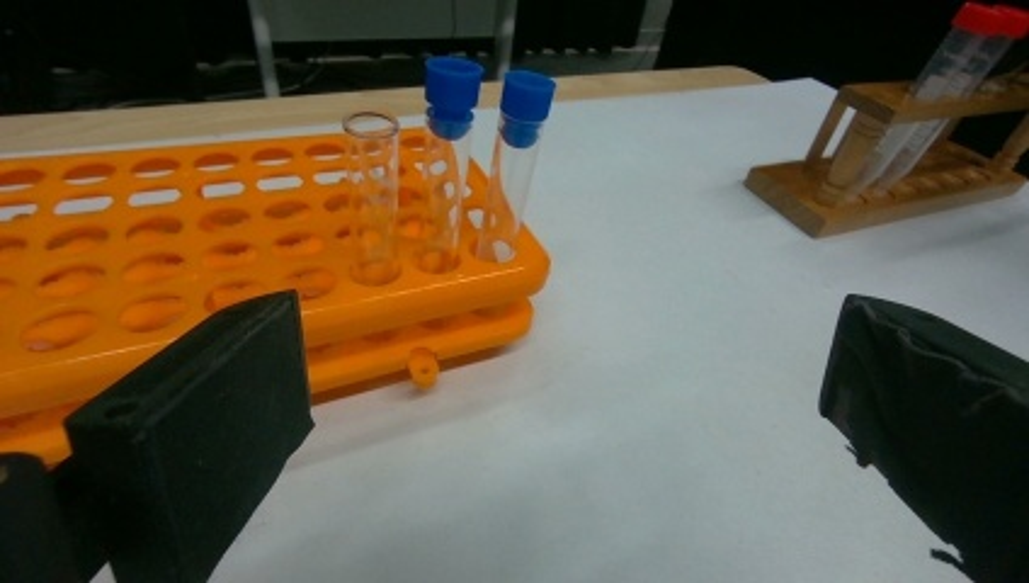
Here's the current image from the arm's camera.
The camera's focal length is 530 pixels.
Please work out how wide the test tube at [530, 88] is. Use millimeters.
roughly 14 mm
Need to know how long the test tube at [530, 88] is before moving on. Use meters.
It comes to about 0.068 m.
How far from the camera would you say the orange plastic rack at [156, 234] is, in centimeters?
The camera is 19.2 cm from the orange plastic rack at [156, 234].
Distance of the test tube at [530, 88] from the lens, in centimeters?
15.6 cm or so.
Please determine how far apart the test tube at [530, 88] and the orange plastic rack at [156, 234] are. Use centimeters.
It comes to 14.6 cm.
